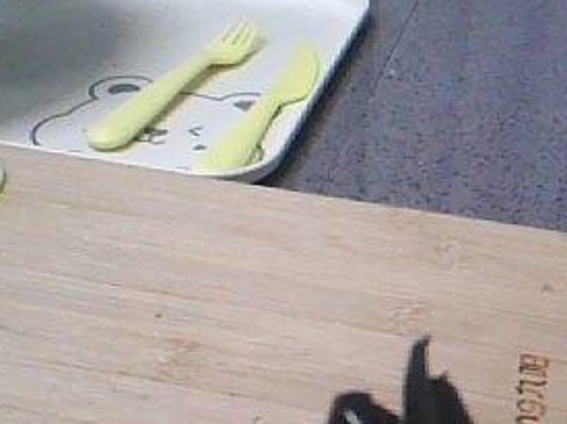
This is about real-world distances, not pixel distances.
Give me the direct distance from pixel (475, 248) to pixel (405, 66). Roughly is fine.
22 centimetres
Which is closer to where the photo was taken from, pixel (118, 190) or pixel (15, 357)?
pixel (15, 357)
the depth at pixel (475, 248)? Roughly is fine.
41 centimetres
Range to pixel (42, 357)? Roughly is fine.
35 centimetres
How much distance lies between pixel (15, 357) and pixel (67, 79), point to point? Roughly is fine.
25 centimetres
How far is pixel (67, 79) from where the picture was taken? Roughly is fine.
57 centimetres
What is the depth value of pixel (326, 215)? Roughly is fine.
43 centimetres
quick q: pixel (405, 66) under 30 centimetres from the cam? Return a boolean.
false
